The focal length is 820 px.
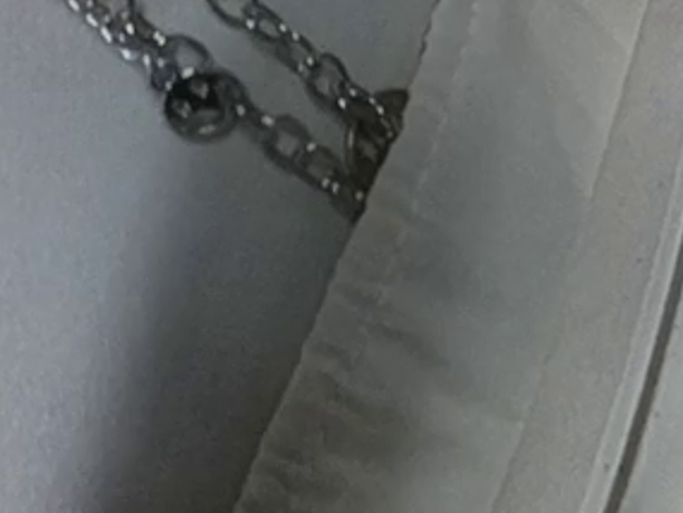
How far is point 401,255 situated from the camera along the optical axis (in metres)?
0.121

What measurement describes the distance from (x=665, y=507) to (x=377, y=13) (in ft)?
0.356

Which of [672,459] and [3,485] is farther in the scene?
[672,459]

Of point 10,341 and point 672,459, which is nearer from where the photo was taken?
point 10,341

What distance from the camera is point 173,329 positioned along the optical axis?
10.3 centimetres

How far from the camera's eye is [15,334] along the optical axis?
0.090 m

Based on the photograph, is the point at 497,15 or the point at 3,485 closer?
the point at 3,485

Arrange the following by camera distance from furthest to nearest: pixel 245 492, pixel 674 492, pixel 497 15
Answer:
1. pixel 674 492
2. pixel 497 15
3. pixel 245 492

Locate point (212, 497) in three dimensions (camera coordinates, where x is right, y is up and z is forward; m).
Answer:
(-0.018, -0.032, 0.107)

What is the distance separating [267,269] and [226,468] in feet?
0.090

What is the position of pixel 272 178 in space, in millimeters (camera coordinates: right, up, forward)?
(-9, 10, 110)

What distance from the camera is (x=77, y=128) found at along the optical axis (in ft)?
0.306

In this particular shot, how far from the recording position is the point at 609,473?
0.427ft

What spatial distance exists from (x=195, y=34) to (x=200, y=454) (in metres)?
0.054

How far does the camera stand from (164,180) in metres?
0.101

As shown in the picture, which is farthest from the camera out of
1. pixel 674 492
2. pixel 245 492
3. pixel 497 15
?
pixel 674 492

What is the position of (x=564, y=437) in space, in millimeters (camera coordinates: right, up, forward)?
(38, -32, 136)

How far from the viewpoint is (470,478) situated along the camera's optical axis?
5.22 inches

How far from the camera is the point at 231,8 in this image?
0.344 ft

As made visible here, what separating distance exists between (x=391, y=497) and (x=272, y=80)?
6.4 centimetres

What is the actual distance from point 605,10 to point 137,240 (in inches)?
4.14

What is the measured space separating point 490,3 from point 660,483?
94 millimetres

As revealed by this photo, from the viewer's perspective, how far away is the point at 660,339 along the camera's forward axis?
13.5 centimetres
